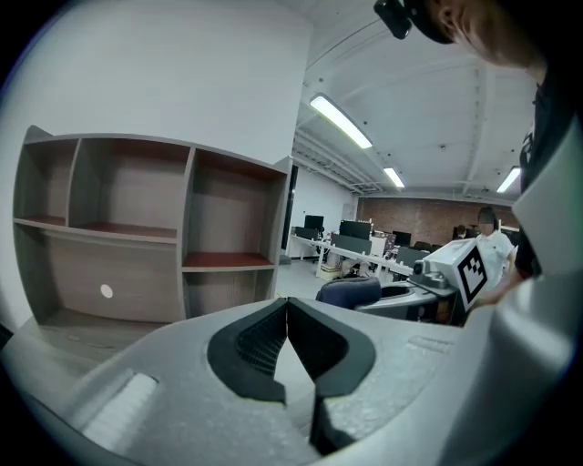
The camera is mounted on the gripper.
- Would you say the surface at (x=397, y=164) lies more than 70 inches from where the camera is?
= Yes.
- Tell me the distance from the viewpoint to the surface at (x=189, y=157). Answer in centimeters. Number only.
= 24.0
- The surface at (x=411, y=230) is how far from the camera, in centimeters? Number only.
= 367.4
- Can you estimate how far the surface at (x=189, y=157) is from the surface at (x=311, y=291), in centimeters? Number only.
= 244.8
